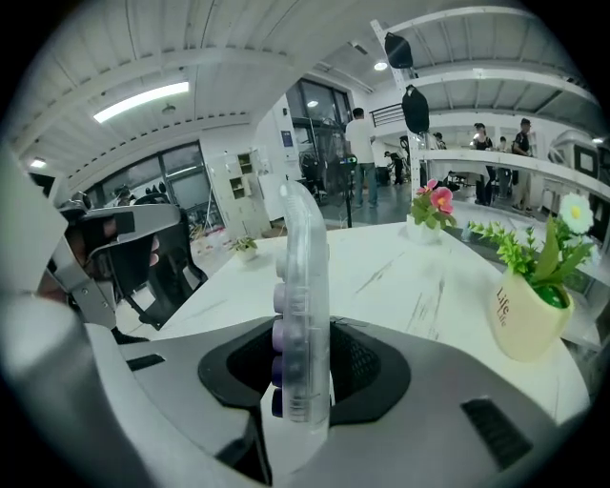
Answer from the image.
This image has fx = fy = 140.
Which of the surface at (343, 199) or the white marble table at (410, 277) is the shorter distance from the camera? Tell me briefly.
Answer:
The white marble table at (410, 277) is closest.
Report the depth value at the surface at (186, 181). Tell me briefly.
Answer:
Looks like 2.45 metres.
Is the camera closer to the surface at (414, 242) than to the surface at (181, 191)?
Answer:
yes
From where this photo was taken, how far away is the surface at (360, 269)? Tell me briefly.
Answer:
Looks like 0.28 metres.
